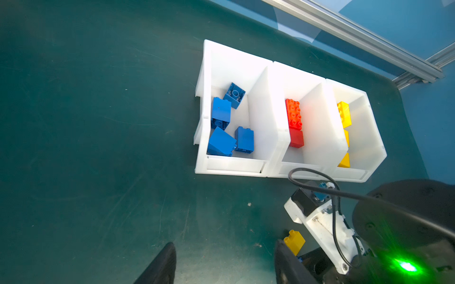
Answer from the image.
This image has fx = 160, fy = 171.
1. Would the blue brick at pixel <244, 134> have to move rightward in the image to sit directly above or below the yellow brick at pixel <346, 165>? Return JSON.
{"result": "yes"}
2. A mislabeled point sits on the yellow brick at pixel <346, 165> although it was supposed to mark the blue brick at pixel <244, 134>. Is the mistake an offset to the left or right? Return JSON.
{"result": "right"}
